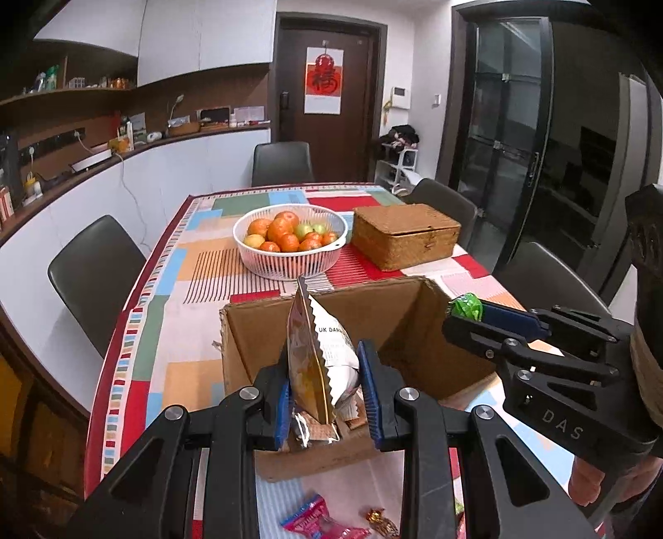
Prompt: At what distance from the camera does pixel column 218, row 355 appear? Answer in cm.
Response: 35.7

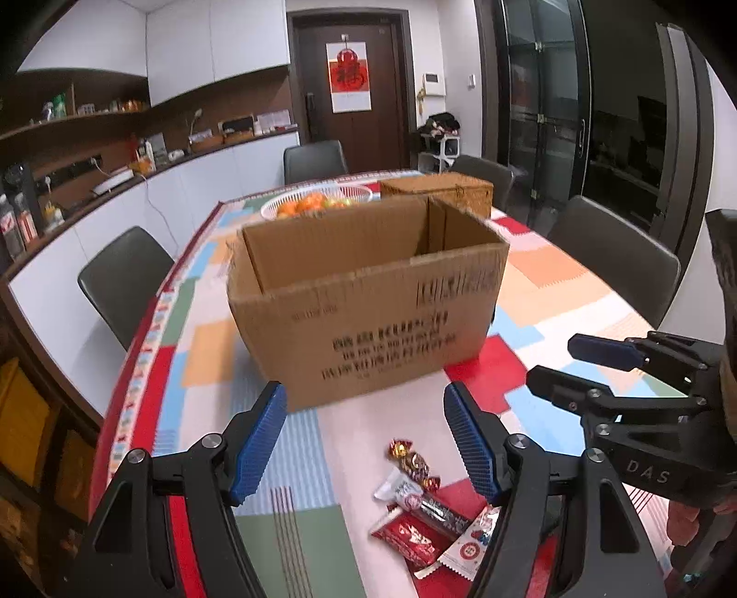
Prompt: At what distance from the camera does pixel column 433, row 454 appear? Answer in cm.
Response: 23.0

